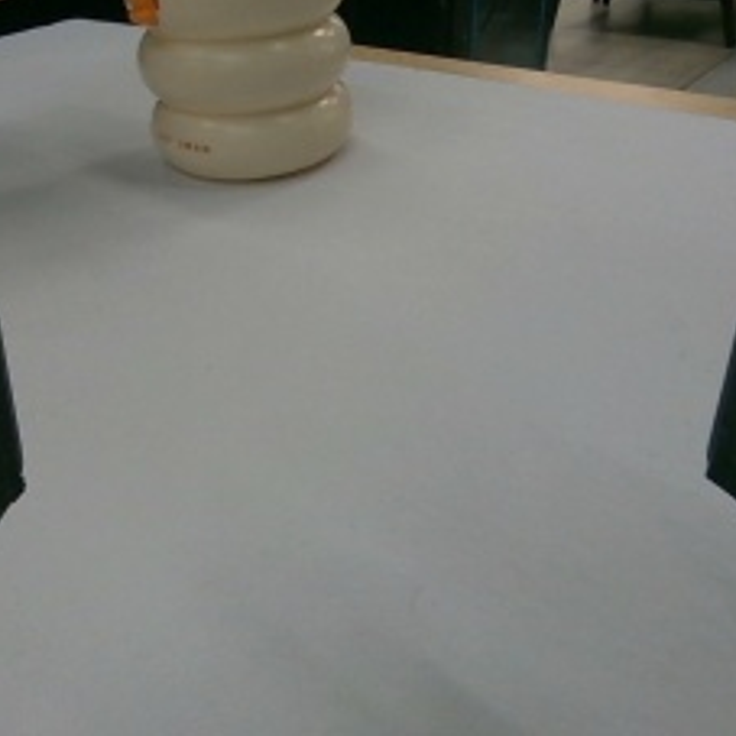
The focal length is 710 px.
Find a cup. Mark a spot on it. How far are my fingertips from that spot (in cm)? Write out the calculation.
Where the fingertips would meet: pixel (369, 387), depth ≈ 11.2 cm
Cup: pixel (248, 66), depth ≈ 30.5 cm
Ahead = object depth − fingertip depth = 30.5 − 11.2 = 19.3 cm
Right of the fingertips ≈ -3.7 cm
Down from the fingertips ≈ -12.8 cm
Distance = √(ahead² + right² + down²) = √(19.3² + (-3.7)² + (-12.8)²) = 23.5 cm
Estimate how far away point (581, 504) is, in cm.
17.0
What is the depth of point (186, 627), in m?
0.152
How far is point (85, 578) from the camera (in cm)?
16.4
